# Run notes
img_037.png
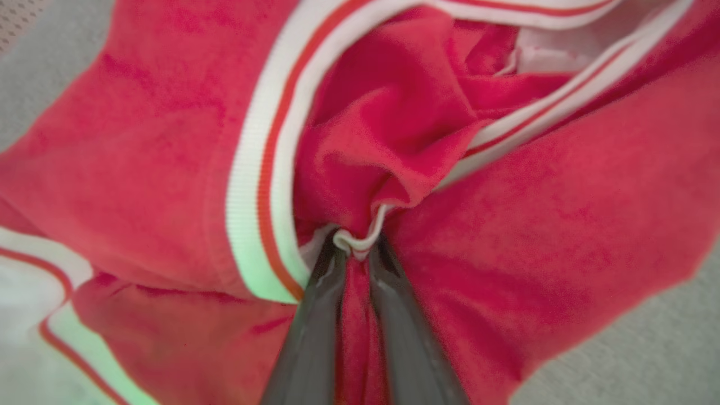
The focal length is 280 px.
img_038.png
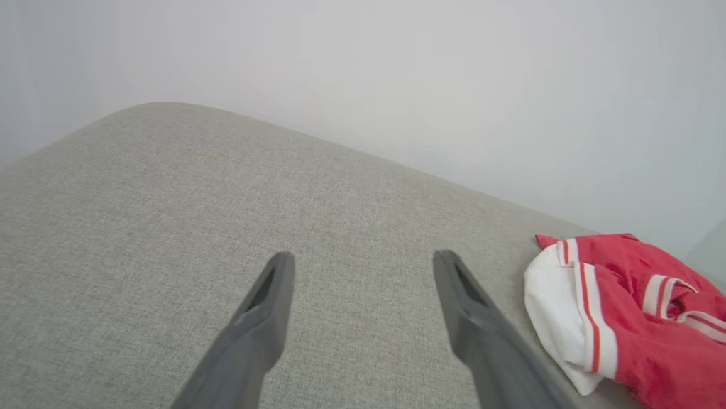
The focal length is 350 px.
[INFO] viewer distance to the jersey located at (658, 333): 0.23 m.
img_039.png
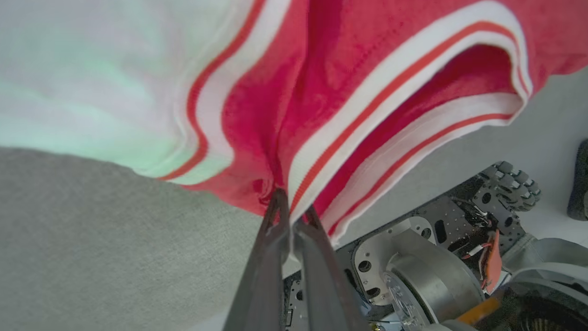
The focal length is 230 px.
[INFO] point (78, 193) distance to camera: 0.14 m.
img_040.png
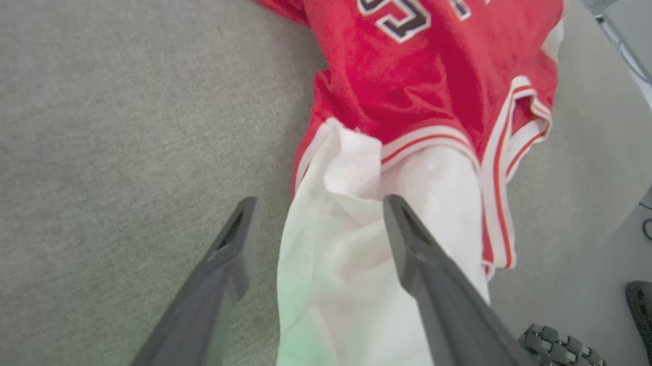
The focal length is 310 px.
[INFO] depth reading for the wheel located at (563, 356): 0.47 m.
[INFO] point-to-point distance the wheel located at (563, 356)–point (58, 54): 0.68 m.
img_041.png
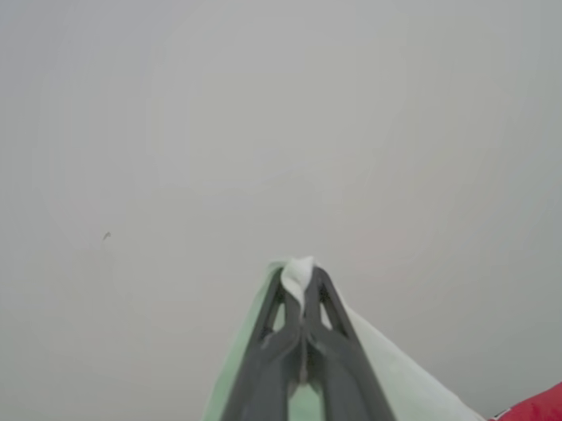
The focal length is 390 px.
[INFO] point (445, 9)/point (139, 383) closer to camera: Point (445, 9).
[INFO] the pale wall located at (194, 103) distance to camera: 0.36 m.
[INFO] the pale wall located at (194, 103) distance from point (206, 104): 0.01 m.
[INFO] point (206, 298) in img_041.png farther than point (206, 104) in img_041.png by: 0.08 m.
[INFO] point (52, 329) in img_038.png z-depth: 0.18 m.
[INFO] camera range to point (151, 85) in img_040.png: 0.16 m.
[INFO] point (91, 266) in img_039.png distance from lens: 0.16 m.
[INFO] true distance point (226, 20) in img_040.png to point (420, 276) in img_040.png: 0.19 m.
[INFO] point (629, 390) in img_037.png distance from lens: 0.10 m.
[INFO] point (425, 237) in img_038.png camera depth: 0.32 m.
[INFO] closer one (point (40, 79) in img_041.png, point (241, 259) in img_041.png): Point (40, 79) in img_041.png.
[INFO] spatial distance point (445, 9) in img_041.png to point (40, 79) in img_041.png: 0.37 m.
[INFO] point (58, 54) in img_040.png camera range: 0.15 m.
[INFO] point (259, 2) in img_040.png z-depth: 0.19 m.
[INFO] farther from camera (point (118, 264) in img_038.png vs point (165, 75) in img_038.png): Point (165, 75) in img_038.png.
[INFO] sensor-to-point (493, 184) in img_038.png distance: 0.66 m.
